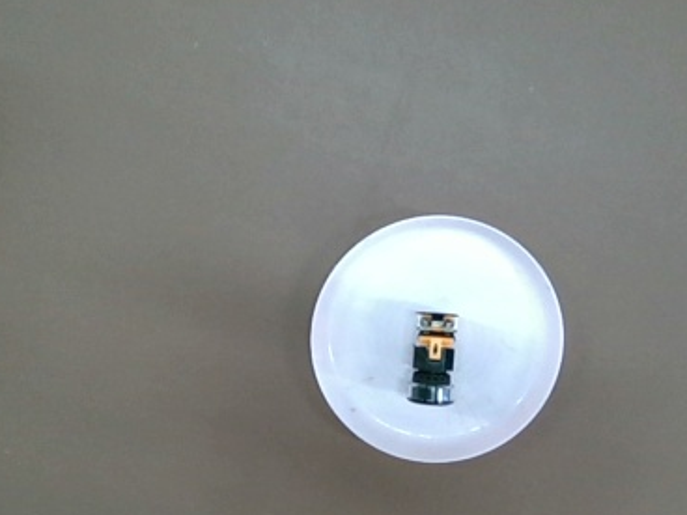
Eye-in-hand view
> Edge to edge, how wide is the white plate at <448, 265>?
~18.5 cm
